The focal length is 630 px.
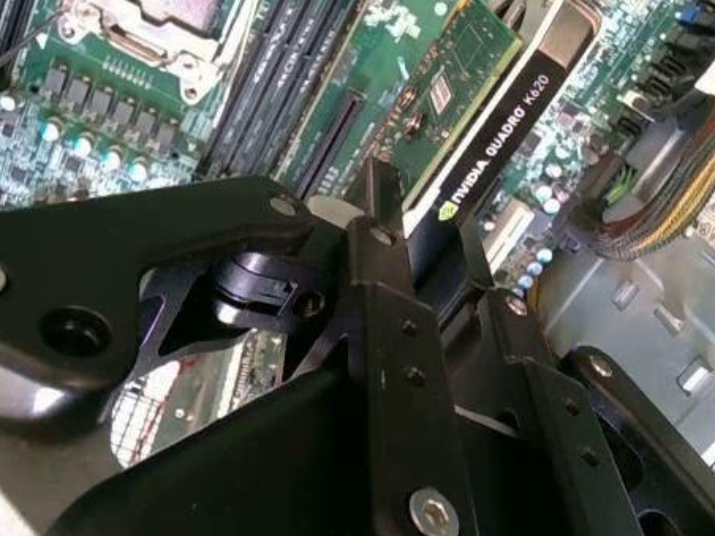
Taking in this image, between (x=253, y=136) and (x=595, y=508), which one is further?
(x=253, y=136)

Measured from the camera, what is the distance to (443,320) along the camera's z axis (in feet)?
0.429

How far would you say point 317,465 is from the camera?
0.238 feet

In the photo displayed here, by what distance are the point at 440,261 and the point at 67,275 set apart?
82mm

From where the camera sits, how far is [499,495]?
0.079m

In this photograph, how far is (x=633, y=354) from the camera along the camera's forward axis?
26.4cm

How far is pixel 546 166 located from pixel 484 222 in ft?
0.138

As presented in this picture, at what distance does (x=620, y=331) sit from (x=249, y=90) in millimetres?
201

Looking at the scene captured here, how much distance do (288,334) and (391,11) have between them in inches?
8.15

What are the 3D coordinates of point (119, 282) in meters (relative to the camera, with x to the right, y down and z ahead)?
(-0.028, 0.002, 0.076)

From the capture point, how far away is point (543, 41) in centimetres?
11.6

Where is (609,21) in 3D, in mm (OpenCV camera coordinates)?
(118, -115, 281)

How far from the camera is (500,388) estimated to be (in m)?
0.102

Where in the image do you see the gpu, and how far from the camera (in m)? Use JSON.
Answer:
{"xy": [506, 120], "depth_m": 0.123}

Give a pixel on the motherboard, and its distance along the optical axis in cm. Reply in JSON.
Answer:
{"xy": [263, 49], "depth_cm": 27.7}

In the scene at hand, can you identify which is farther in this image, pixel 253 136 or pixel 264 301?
pixel 253 136

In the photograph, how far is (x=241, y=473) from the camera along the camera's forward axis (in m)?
0.067

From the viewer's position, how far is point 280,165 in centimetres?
30.4

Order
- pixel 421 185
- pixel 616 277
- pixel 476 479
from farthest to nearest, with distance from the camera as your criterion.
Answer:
pixel 616 277 → pixel 421 185 → pixel 476 479
